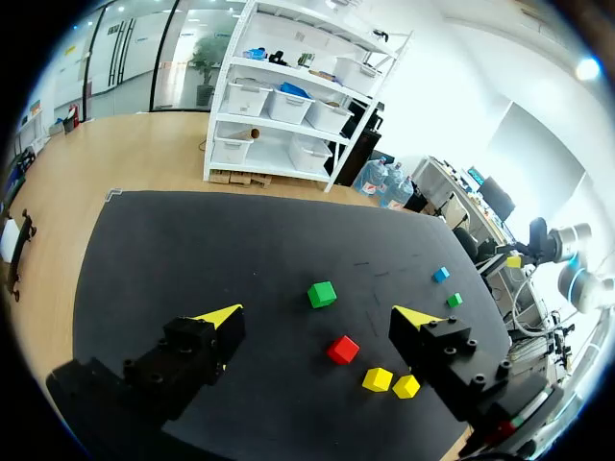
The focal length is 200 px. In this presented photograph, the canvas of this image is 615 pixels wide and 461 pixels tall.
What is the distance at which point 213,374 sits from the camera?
0.198 ft

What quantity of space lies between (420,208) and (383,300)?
2.468 meters

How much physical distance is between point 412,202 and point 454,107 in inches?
60.34

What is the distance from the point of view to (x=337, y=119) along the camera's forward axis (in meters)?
1.380

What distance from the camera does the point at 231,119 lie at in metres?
1.106

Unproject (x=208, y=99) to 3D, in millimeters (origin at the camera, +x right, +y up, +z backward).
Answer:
(-1556, 1938, -2106)

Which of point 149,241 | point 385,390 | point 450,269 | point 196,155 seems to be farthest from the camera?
point 196,155

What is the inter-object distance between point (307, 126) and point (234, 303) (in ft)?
4.770

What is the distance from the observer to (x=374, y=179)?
2059 mm

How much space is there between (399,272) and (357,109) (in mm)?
1716

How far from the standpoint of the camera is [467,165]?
2.594m

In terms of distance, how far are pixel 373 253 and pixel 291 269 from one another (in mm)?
208

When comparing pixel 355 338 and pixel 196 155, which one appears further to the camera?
pixel 196 155

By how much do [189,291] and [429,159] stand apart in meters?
2.929

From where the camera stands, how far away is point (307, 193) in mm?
1795

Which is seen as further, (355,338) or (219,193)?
(219,193)

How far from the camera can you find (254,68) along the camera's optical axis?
116.2cm

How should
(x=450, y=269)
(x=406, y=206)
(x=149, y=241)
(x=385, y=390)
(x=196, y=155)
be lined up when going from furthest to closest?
1. (x=406, y=206)
2. (x=196, y=155)
3. (x=450, y=269)
4. (x=149, y=241)
5. (x=385, y=390)

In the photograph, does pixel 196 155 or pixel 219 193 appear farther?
pixel 196 155

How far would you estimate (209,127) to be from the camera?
109.6 cm

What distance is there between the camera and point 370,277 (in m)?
0.396

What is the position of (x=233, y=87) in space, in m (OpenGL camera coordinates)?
(-0.521, 0.924, -0.946)

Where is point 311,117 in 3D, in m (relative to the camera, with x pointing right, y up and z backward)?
(-0.039, 0.928, -1.415)
